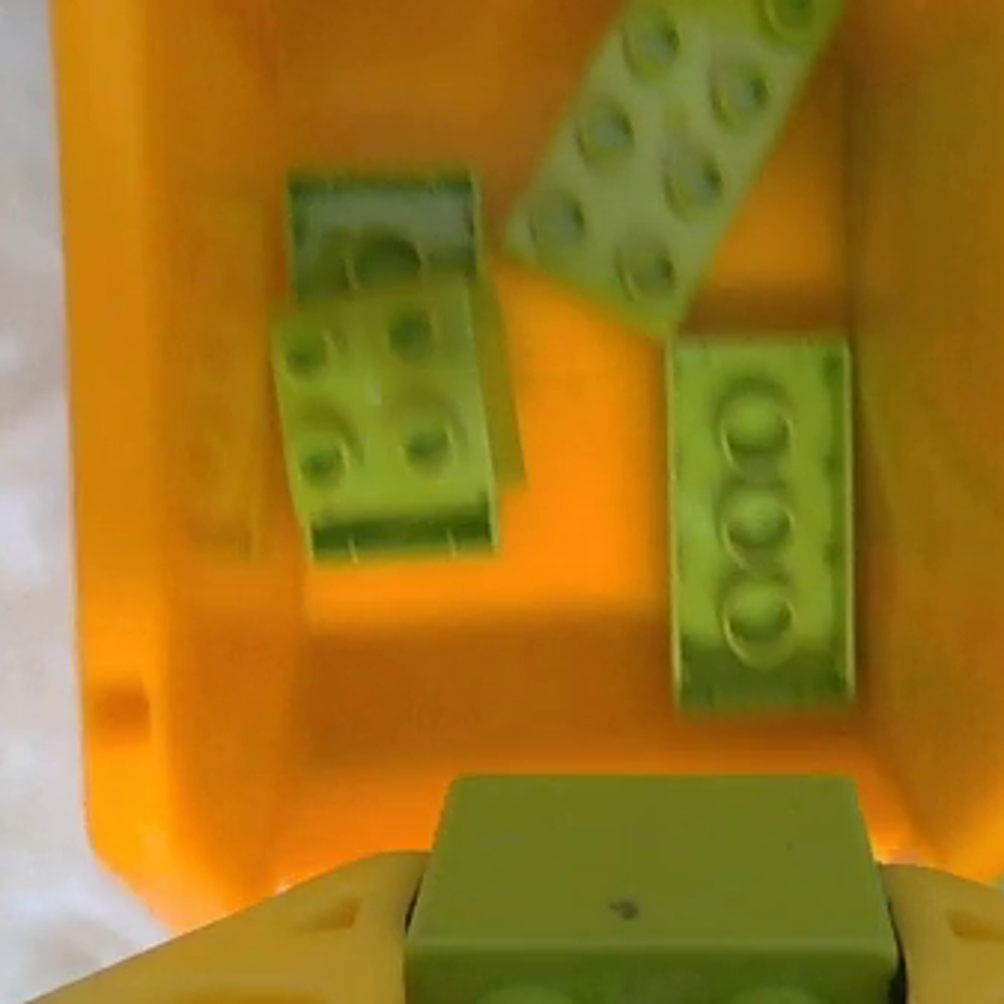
Tearing strips off a print of this image starting at its bottom, which of the green brick at pixel x=758, y=403 or the light green lego at pixel x=710, y=52 is torn away first?
1: the light green lego 2: the green brick
Answer: 2
From the camera's own point of view, is the green brick at pixel x=758, y=403 toward its left or right?
1: left 2: right
Answer: 2
